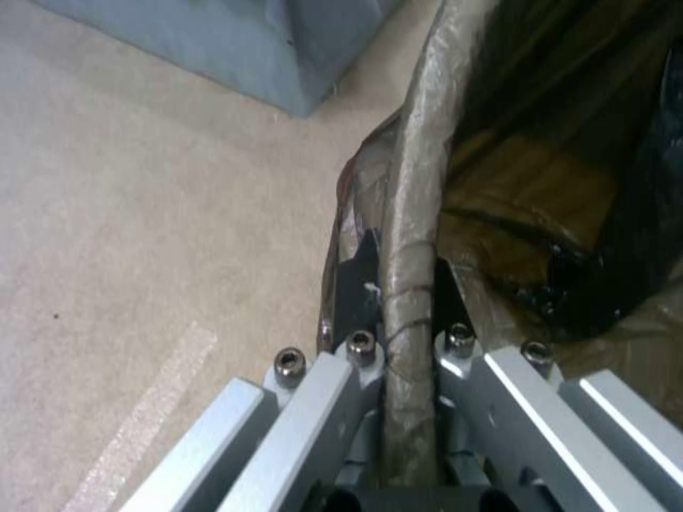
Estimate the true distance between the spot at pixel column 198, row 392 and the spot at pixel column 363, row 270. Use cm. They're about 36.9 cm apart.
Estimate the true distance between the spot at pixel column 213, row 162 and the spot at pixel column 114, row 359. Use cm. They're about 28.8 cm apart.
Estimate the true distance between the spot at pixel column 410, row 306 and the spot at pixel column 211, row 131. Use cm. They're about 64.6 cm apart.
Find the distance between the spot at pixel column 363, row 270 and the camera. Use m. That's 0.126 m.
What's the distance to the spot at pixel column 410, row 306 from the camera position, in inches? I'd say 4.0 in.
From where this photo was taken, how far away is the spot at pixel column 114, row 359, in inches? 18.0 in, roughly.
